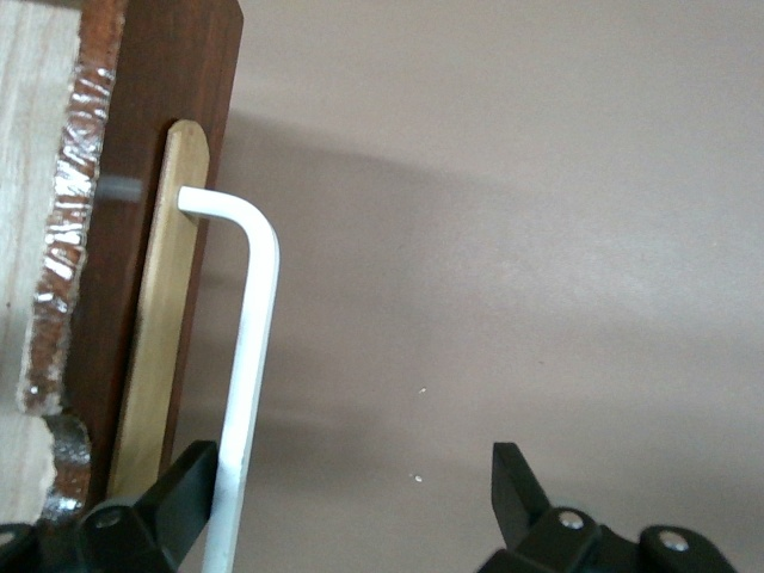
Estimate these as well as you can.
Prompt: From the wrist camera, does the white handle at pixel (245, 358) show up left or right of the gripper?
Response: I'd say left.

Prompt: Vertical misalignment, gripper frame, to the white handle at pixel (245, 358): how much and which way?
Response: It's 4.4 cm up.

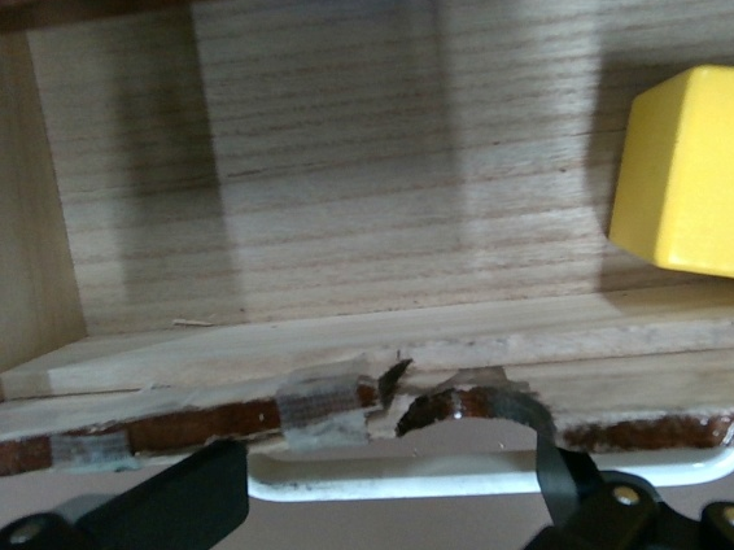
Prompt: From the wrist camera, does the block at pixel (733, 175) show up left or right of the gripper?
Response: I'd say right.

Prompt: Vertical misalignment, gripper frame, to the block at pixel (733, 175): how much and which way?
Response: It's 8.3 cm up.

